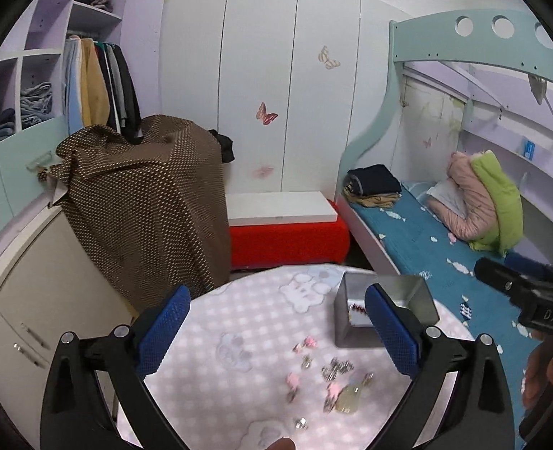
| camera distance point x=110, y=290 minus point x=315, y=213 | -18.9 inches |
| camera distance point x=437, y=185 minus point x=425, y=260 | 13.3 inches |
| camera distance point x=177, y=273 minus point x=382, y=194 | -22.5 inches |
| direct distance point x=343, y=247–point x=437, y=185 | 31.0 inches |
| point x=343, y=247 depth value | 50.8 inches |
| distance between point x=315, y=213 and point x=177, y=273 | 31.8 inches |
